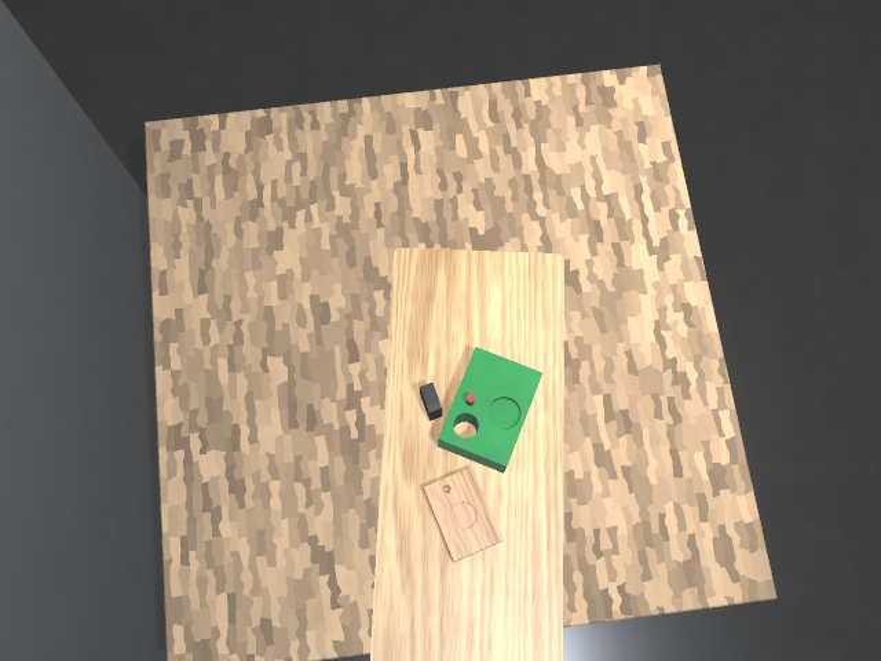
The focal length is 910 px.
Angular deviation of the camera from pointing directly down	16 deg
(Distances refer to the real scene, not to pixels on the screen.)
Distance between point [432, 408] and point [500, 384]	4 inches
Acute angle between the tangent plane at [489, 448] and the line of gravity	90 deg
